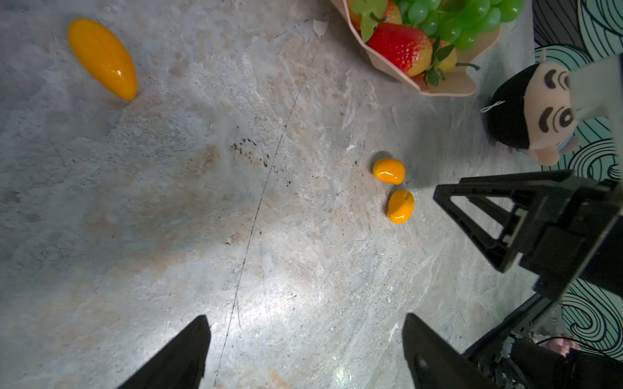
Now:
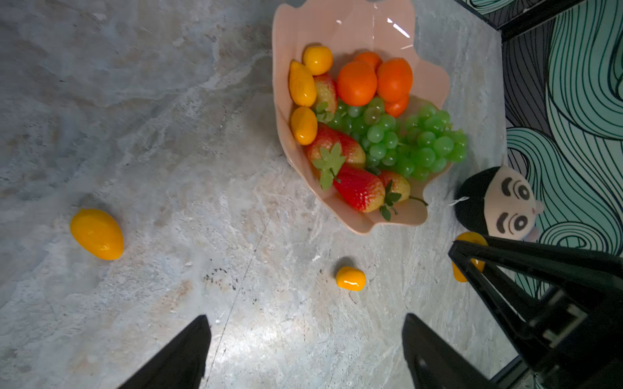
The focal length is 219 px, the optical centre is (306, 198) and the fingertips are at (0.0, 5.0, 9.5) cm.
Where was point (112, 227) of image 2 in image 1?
[120, 47]
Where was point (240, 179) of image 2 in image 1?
[264, 39]
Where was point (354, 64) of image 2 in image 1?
out of view
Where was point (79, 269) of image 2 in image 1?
[86, 109]
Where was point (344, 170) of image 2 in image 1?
[383, 24]
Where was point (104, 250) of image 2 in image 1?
[116, 74]
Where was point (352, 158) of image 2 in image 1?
[390, 16]
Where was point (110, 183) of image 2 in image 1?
[112, 10]
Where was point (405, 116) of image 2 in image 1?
out of view
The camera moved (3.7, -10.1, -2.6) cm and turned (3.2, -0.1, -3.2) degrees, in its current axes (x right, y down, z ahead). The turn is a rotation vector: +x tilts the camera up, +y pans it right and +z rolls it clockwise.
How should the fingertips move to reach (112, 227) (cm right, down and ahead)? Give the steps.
Match in image 1: (120, 47)
Lens distortion: small
With the camera's turn undone = (120, 47) rotated by (-3.2, 0.1, 3.2) degrees = (136, 55)
Parallax in y = 55 - 227 = -172 px
Pixels from centre = 55 - 198 = -143 px
Depth = (focal length · move down - pixels from centre · move ahead) / parallax = (219 · (-10.1) - (-143) · (-2.6)) / (-172) = (-2211.9 - 371.8) / (-172) = -2583.7 / (-172) = 15.0 cm
Right of the camera ≈ -13.3 cm
Down from the camera ≈ 1.8 cm
Offset = (right, down, depth) - fingertips = (-13.3, 1.8, 15.0) - (0.0, 5.0, 9.5) = (-13.3, -3.2, 5.5) cm
Between the fingers? no
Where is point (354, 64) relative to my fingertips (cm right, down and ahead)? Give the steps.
Match in image 1: out of view, so can't triangulate
Depth ≈ 22.7 cm
Right of the camera ≈ 5.0 cm
Down from the camera ≈ -13.1 cm
Offset = (right, down, depth) - fingertips = (5.0, -13.1, 22.7) - (0.0, 5.0, 9.5) = (5.0, -18.1, 13.2) cm
Between the fingers? no
